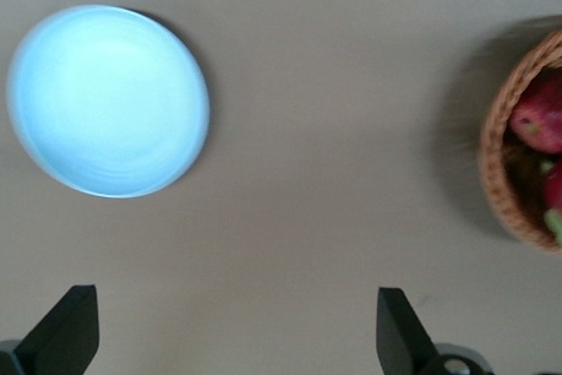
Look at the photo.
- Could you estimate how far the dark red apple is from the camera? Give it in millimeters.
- approximately 420 mm
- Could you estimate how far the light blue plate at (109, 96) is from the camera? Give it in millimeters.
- approximately 495 mm
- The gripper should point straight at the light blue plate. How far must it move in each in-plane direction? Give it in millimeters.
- left by 155 mm, up by 74 mm
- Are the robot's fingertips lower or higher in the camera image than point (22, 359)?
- higher
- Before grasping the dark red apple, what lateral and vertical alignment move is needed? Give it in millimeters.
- right by 270 mm, up by 60 mm
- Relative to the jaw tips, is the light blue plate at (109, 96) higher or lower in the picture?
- higher
